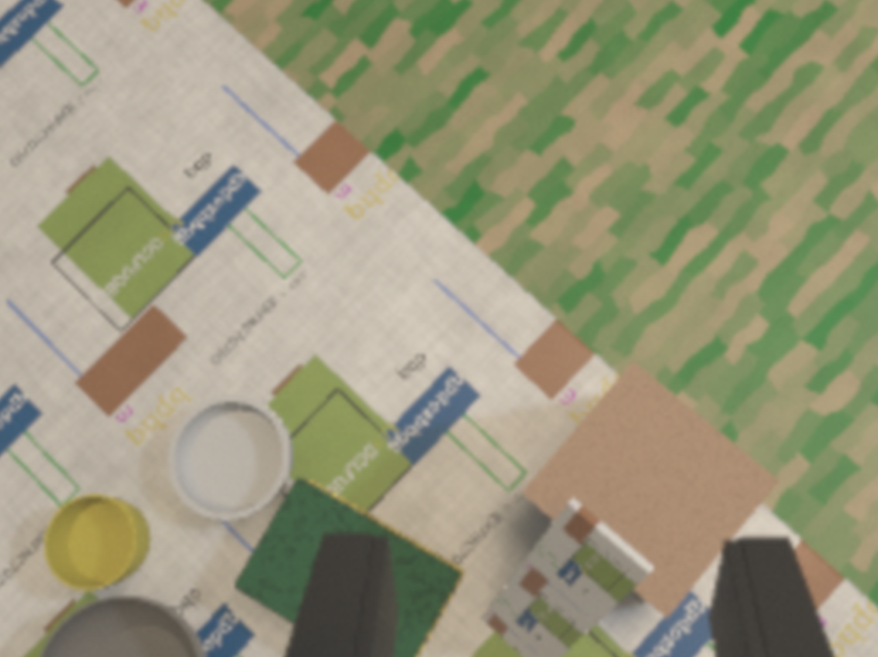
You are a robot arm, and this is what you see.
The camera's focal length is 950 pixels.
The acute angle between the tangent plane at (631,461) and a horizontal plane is 0 degrees.
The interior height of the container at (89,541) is 0.019 metres.
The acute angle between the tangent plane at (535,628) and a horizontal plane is 56 degrees.
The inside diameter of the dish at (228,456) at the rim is 0.060 metres.
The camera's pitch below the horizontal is 75 degrees.
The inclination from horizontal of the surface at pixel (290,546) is 0 degrees.
